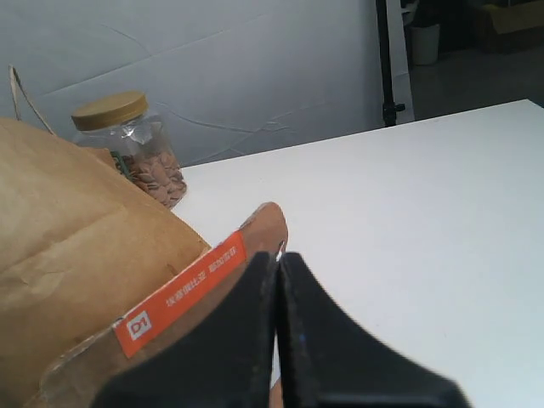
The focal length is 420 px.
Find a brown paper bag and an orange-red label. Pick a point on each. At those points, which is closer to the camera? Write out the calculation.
Brown paper bag: at (69, 221), depth ≈ 29.4 cm
Orange-red label: at (183, 293), depth ≈ 18.3 cm
Depths: 18.3 < 29.4
Closer: orange-red label
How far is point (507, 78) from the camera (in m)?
2.827
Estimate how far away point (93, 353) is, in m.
0.158
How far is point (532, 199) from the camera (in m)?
0.451
